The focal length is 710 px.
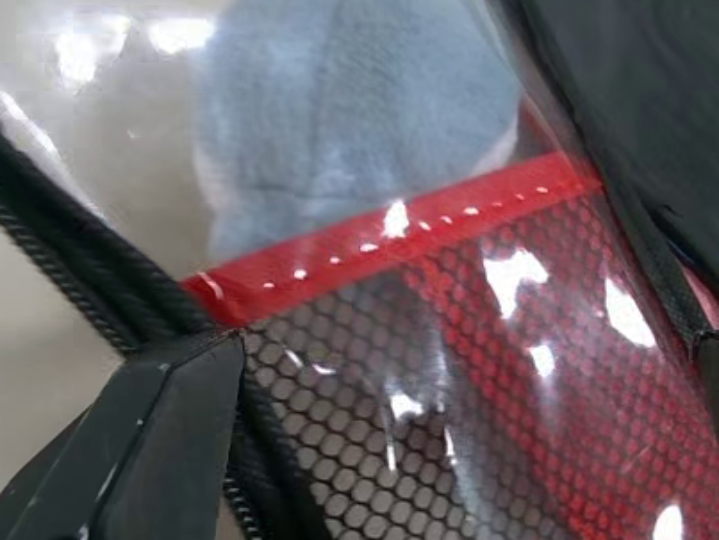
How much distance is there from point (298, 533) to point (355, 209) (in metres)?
0.053

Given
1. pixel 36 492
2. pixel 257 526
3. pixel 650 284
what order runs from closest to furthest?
1. pixel 36 492
2. pixel 257 526
3. pixel 650 284

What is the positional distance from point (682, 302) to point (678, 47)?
134 mm

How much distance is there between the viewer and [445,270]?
0.121 metres

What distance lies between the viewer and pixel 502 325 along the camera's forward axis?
0.405ft

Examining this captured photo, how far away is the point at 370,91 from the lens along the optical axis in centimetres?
12.7

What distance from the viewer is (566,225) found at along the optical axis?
134mm

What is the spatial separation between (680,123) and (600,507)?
0.512 feet

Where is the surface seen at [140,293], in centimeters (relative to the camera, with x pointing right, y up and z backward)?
(-3.1, -0.3, -10.2)

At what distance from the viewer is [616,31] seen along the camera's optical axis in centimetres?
24.1

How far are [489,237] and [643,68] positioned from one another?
0.483 ft

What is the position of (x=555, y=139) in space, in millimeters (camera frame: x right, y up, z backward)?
(41, 27, -145)

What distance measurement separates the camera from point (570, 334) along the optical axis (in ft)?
0.420

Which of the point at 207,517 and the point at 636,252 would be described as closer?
the point at 207,517

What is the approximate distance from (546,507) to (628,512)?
0.017 m

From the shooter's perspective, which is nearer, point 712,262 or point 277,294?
point 277,294

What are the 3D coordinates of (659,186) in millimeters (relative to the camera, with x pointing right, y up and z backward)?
(92, 26, -211)

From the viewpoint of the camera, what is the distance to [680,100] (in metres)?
0.235

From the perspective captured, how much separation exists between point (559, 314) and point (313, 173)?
0.052 metres

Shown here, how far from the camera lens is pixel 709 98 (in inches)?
9.36

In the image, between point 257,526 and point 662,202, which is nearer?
point 257,526

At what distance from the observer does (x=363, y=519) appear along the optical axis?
10.6cm

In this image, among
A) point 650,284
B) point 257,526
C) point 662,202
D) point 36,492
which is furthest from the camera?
point 662,202
